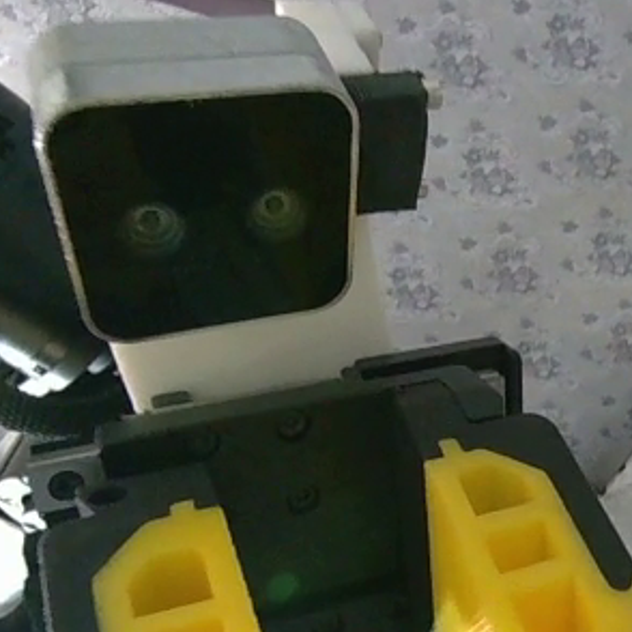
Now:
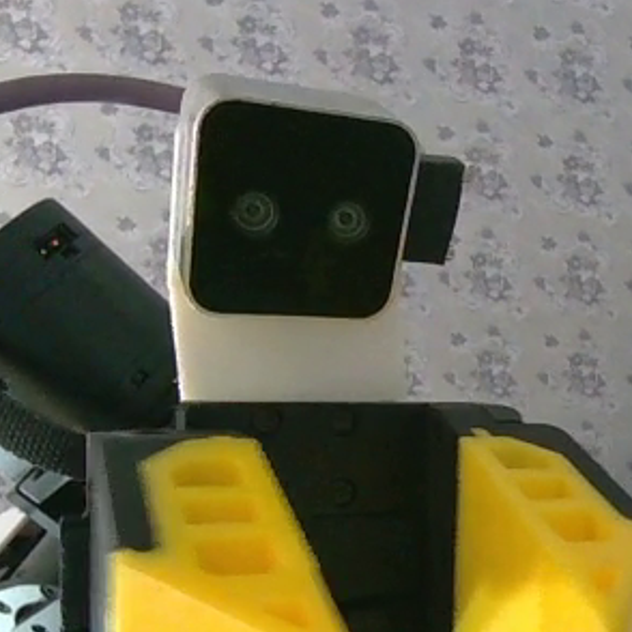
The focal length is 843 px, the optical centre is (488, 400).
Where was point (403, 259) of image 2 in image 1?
moved
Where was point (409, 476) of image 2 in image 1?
moved
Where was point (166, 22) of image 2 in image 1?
out of view
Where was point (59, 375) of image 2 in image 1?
moved
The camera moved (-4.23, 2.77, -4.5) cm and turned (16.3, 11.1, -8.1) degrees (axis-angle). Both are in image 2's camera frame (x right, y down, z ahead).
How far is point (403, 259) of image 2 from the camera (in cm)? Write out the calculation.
In image 1: it moved, so can't triangulate
Estimated depth ≈ 18.0 cm
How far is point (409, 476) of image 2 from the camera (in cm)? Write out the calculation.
In image 1: it moved, so can't triangulate
Estimated depth ≈ 18.3 cm
